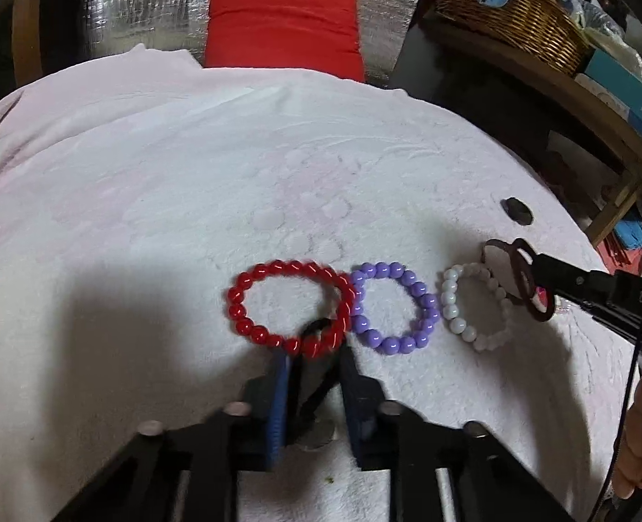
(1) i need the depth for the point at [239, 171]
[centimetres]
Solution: 20.8 cm
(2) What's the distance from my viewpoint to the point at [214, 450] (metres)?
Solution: 0.057 m
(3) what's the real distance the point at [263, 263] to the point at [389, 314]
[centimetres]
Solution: 7.5 cm
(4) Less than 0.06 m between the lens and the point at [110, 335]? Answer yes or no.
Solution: no
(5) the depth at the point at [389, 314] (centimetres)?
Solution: 15.1 cm
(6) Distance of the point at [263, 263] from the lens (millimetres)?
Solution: 155 mm
